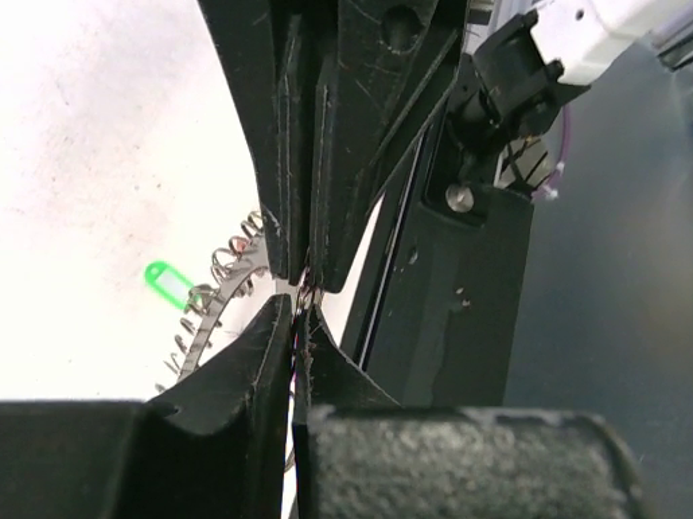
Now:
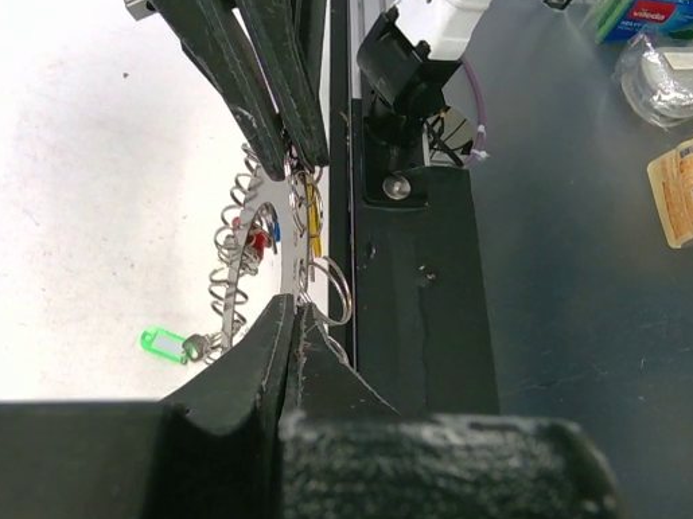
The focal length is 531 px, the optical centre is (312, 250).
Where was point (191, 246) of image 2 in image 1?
[225, 185]
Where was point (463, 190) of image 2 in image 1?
[523, 224]
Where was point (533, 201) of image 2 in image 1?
[586, 259]
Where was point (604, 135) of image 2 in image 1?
[673, 216]
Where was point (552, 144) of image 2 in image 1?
[621, 207]
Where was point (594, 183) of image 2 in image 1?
[649, 261]
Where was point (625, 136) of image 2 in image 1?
[692, 224]
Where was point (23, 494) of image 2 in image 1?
on the gripper
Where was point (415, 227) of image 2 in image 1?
[464, 246]
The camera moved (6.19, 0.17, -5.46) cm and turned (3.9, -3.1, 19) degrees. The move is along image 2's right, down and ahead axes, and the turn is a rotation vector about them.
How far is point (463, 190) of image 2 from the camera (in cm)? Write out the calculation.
Same point in image 1: (523, 224)
Lens distortion: small
Without the rotation = (523, 224) rotated by (-3.9, 3.1, -19) degrees = (541, 186)
Parallax in x = 541 - 463 = 78 px
Pixels from centre = 541 - 312 = 229 px
Depth = (focal length * move right - pixels from centre * move ahead) / parallax = (531 * 6.19 - 229 * (-5.46)) / 78 = (3286.89 - (-1250.34)) / 78 = 4537.23 / 78 = 58.2 cm
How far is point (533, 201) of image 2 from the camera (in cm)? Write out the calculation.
Same point in image 1: (586, 259)
Lens distortion: small
Without the rotation = (586, 259) rotated by (-3.9, 3.1, -19) degrees = (616, 198)
Parallax in x = 616 - 533 = 83 px
Pixels from centre = 616 - 312 = 304 px
Depth = (focal length * move right - pixels from centre * move ahead) / parallax = (531 * 6.19 - 304 * (-5.46)) / 83 = (3286.89 - (-1659.84)) / 83 = 4946.73 / 83 = 59.6 cm
